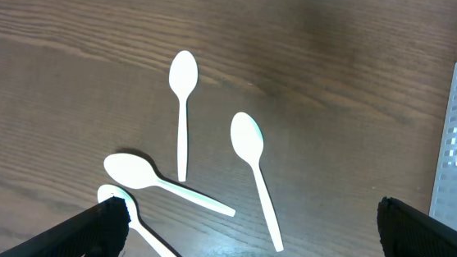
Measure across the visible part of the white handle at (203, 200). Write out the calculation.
True span ≈ 10.1 cm
Opposite edges: (157, 181), (234, 213)
Span in pixels = √((234 − 157)² + (213 − 181)²) = 83 px
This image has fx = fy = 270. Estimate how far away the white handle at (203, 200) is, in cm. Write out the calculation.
Depth = focal length × true span / span in pixels = 270 × 10.1 / 83 = 32.9 cm
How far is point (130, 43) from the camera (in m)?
0.361
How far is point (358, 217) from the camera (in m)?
0.307
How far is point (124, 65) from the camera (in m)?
0.356
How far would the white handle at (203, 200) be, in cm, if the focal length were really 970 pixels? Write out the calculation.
Depth = focal length × true span / span in pixels = 970 × 10.1 / 83 = 118.0 cm
